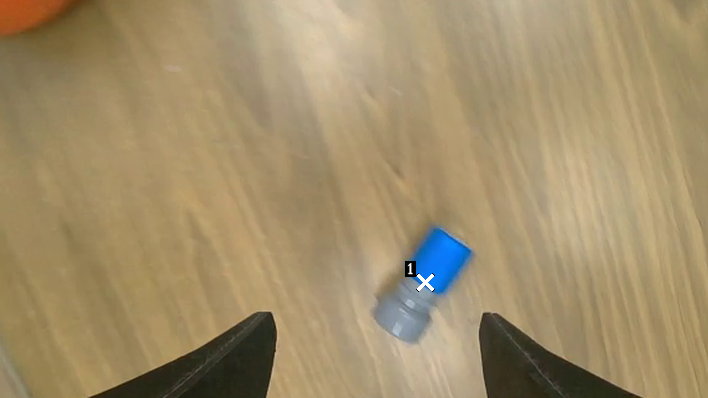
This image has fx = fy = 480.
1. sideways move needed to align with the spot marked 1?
22 mm right
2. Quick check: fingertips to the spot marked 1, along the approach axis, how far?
82 mm
